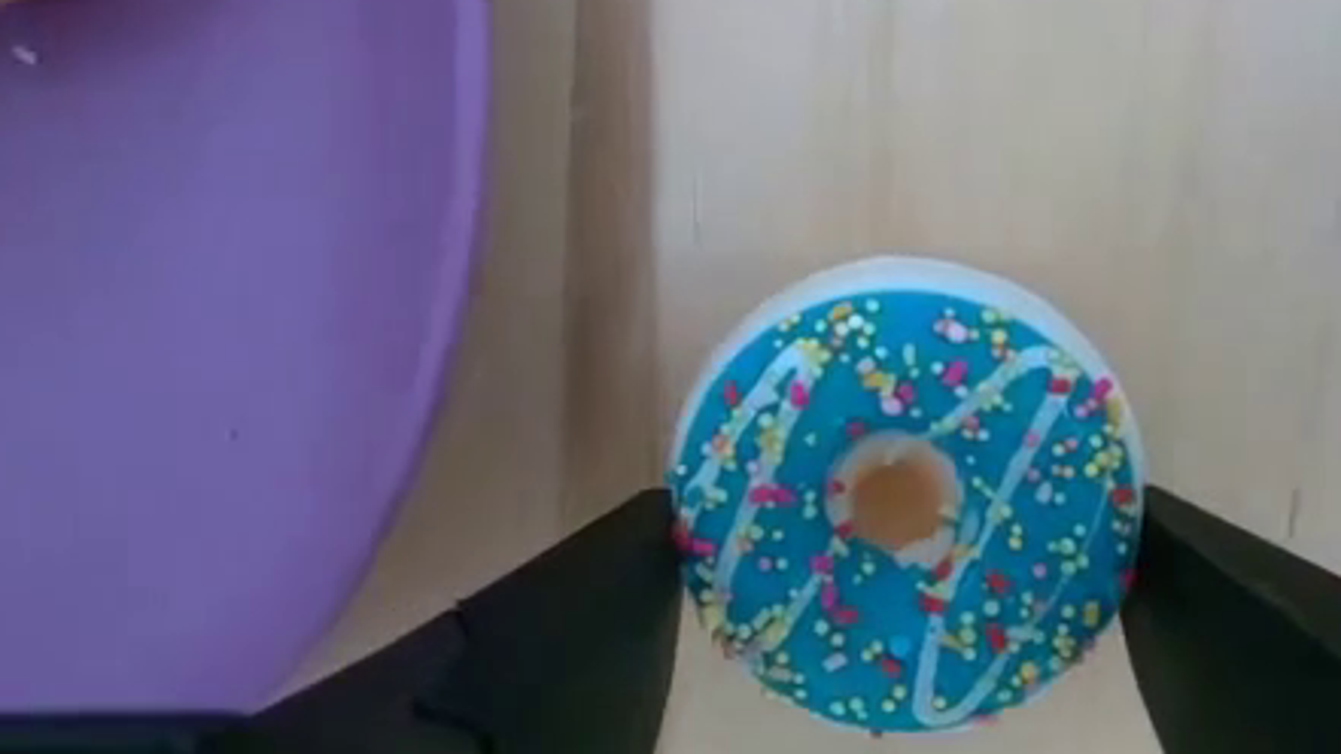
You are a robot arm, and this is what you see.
Q1. With col = 1 - int(2 * x / width), which index would the purple plate at (x=156, y=217) get, column 0 or column 1?
A1. Column 1.

Q2. Is the purple plate at (x=156, y=217) closest to the left or right edge of the photo?
A2. Left.

